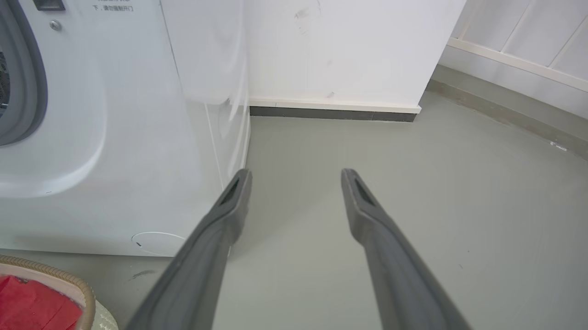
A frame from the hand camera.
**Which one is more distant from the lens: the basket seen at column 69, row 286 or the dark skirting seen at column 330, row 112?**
the dark skirting

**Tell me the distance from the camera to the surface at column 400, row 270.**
64 mm

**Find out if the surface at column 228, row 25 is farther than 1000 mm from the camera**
no

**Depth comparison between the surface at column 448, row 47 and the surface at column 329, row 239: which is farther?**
the surface at column 448, row 47

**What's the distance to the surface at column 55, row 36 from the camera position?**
182 mm

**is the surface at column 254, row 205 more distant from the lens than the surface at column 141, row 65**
yes

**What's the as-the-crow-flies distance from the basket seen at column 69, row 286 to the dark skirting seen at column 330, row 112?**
859 mm

